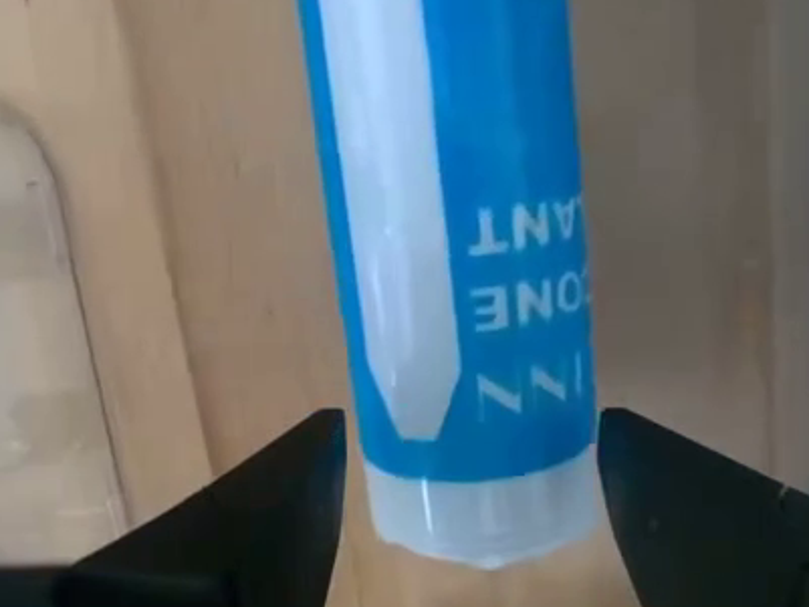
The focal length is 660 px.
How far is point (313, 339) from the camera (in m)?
0.159
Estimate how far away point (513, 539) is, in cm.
10.0
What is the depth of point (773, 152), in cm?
13.9
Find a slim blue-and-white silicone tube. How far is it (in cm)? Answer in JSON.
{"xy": [436, 33], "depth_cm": 8.6}
